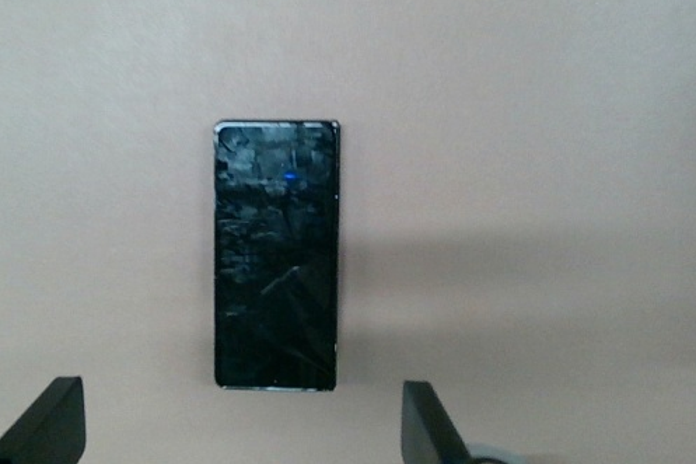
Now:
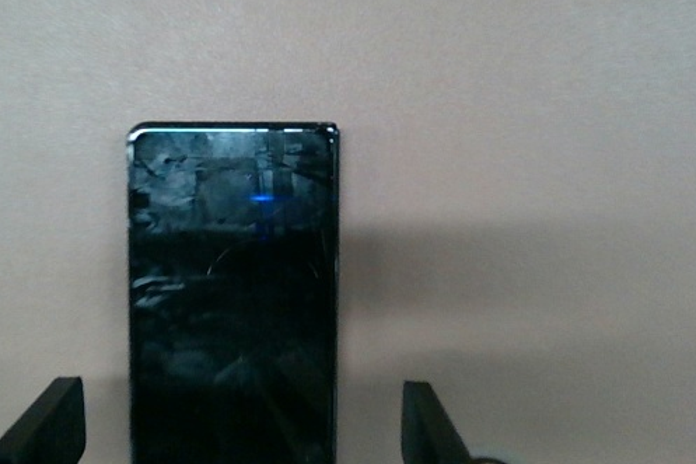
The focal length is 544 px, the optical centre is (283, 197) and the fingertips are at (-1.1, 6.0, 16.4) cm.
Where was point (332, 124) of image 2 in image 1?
[336, 120]
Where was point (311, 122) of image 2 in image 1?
[324, 120]
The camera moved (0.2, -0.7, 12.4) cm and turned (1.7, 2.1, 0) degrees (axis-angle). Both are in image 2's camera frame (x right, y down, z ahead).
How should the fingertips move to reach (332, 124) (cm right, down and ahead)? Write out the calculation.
Match in image 1: (336, 120)
Lens distortion: small
With the camera's turn undone = (336, 120) rotated by (-1.7, -2.1, 0) degrees = (316, 137)
Parallax in x = 316 - 332 = -16 px
Pixels from centre = 316 - 283 = 33 px
Depth = (focal length × move right - pixels from centre × move ahead) / parallax = (544 × 0.2 - 33 × 12.4) / (-16) = (108.8 - 409.2) / (-16) = -300.4 / (-16) = 18.8 cm
Right of the camera = (x - centre x) × depth / focal length = (332 - 283) × 18.8 / 544 = 1.7 cm
Down from the camera = (y - centre y) × depth / focal length = (124 - 197) × 18.8 / 544 = -2.5 cm
Offset = (right, down, depth) - fingertips = (1.7, -2.5, 18.8) - (-1.1, 6.0, 16.4) = (2.8, -8.5, 2.4) cm
Would the fingertips close on that exact spot? no
